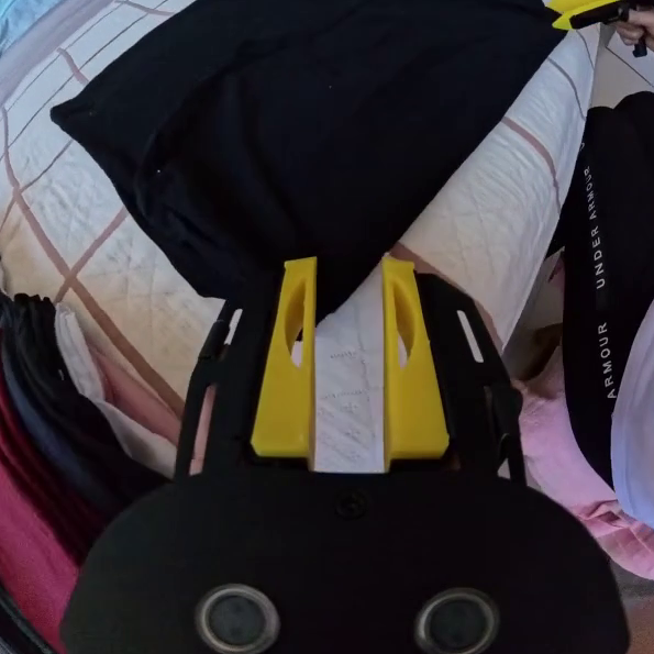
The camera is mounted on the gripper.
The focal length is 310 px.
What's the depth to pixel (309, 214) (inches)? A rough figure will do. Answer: Around 9 inches.
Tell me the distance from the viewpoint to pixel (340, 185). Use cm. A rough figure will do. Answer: Around 23 centimeters.
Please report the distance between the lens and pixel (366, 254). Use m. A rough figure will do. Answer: Around 0.23 meters.
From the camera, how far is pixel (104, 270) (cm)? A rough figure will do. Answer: Around 24 centimeters.
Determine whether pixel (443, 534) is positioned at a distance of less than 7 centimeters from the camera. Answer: Yes.
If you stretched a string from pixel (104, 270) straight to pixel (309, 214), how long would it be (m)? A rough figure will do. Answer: Around 0.20 meters.
